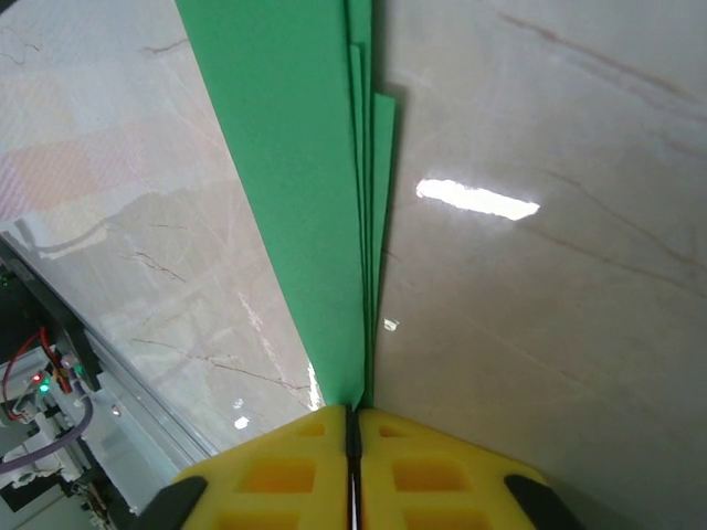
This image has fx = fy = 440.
How much distance separates the camera from the surface at 307,421? Give it in cm.
It's about 8.1 centimetres away.

Checking: how far is the surface at 292,94 from the surface at 400,29? Give it in cm.
I get 1.9 centimetres.

the depth at the surface at 356,248? Give it in cm.
I'd estimate 6.8 centimetres.

What's the camera's distance to the surface at 284,511? Give it in cm.
It's 5.6 centimetres away.

what is distance between the surface at 356,248 and the surface at 284,511
Give it in cm.
Roughly 3.8 centimetres.

Tell me how far into the scene the surface at 388,202 sits, measured from the camera. Give it in cm.
About 6.2 centimetres from the camera.

